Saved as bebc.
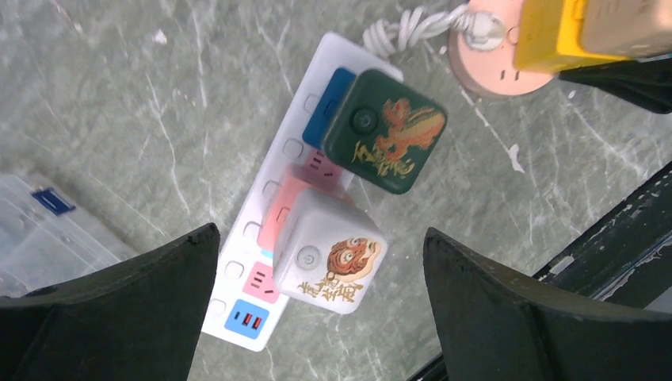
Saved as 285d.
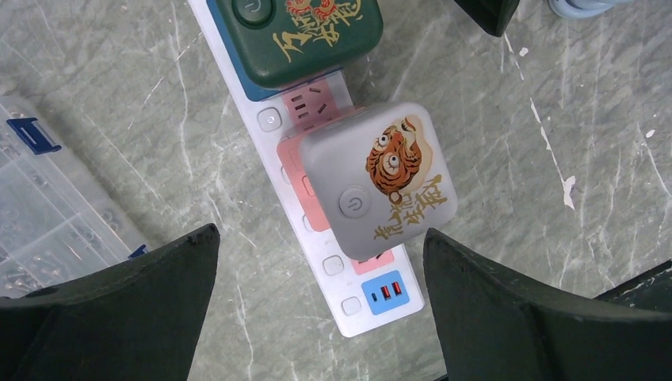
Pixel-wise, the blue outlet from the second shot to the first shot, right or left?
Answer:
left
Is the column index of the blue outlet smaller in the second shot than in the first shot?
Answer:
no
